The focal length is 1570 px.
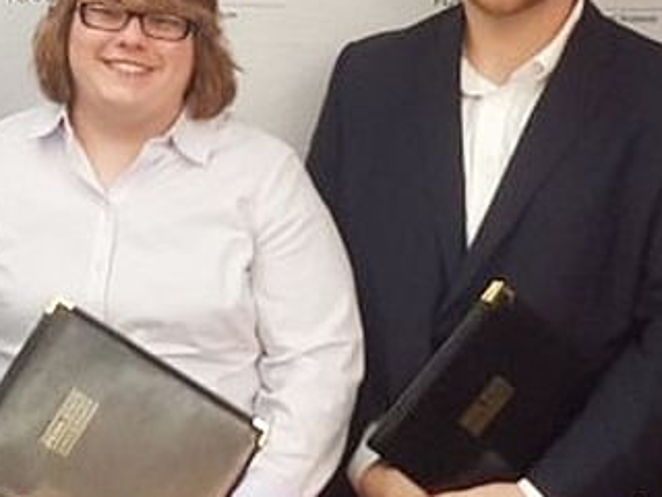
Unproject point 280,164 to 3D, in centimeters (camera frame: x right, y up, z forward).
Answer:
(-7, 11, 206)

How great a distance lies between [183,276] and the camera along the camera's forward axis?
1974 millimetres

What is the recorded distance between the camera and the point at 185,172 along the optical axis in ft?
6.59

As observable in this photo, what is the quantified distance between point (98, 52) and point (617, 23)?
0.79 m

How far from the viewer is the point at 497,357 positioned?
2013 millimetres

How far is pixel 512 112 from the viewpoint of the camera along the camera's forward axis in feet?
7.17

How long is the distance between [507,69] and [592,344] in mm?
401

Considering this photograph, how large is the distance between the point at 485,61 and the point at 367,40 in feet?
0.74

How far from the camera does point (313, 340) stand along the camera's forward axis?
2016mm

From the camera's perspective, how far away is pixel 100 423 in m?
1.89

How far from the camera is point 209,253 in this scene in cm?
199

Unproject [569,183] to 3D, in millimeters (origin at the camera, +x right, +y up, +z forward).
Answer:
(318, 87, 2102)

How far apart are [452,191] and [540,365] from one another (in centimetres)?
28

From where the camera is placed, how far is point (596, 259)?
2114 millimetres

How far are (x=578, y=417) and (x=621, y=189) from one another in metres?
0.31

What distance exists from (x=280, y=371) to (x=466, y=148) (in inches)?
16.6

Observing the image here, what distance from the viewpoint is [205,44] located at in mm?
2004

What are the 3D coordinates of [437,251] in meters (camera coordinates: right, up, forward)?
(0.15, 0.00, 2.14)
